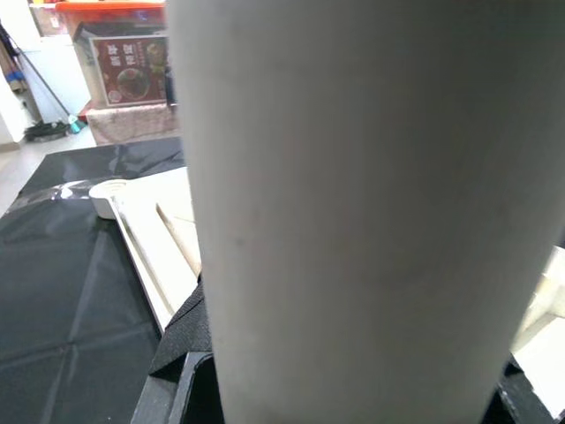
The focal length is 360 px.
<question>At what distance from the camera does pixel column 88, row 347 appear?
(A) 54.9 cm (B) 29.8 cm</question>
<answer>B</answer>
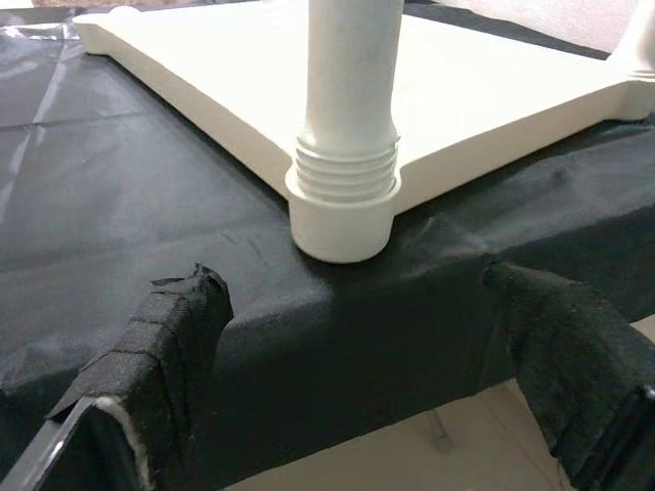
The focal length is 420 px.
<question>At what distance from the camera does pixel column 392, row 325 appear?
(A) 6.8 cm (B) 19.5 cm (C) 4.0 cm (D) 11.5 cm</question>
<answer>B</answer>
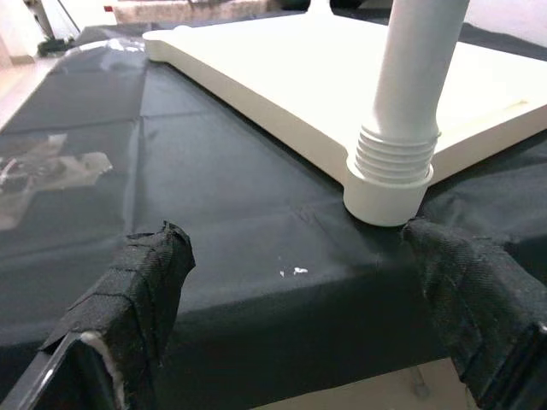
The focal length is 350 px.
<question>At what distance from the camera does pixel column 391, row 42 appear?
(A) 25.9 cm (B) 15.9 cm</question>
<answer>B</answer>
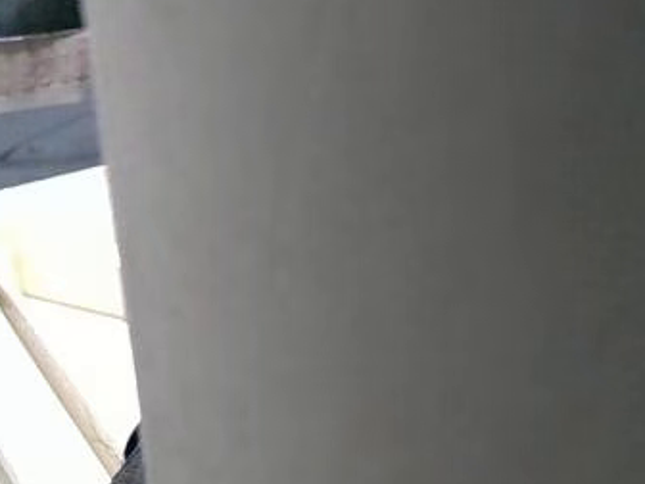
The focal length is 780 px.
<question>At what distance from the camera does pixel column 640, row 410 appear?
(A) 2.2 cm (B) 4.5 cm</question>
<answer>B</answer>
